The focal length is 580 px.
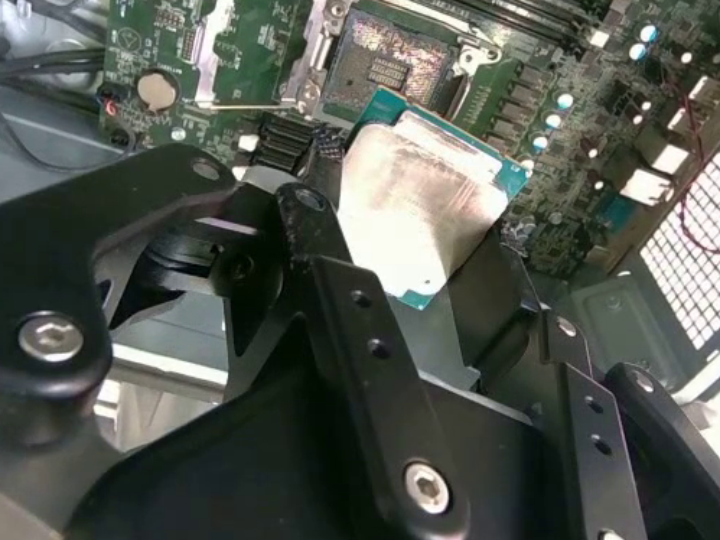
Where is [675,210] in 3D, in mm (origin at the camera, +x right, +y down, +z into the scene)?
(167, -32, 297)

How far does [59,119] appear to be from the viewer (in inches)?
12.70

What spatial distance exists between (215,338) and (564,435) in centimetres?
18.3

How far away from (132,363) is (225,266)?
0.439ft

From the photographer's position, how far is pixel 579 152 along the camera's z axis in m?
0.32

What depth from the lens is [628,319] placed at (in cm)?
29.1

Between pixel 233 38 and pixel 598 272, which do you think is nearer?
pixel 233 38

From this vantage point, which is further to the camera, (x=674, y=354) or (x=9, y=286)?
(x=674, y=354)

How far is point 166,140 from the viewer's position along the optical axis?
0.33 m

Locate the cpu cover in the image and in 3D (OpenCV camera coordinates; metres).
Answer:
(246, 46), at (-0.059, -0.115, 0.290)

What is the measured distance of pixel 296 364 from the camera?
81 mm

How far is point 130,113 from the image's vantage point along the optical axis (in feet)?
1.03

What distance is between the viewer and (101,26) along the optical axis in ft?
0.98

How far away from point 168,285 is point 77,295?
1.55 inches

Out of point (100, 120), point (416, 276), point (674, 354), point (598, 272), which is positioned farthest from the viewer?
point (598, 272)

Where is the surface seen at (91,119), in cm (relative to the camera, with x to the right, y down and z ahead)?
(-15.7, -8.8, 33.2)

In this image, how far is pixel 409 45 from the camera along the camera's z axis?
282 mm

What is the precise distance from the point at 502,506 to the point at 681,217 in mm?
269
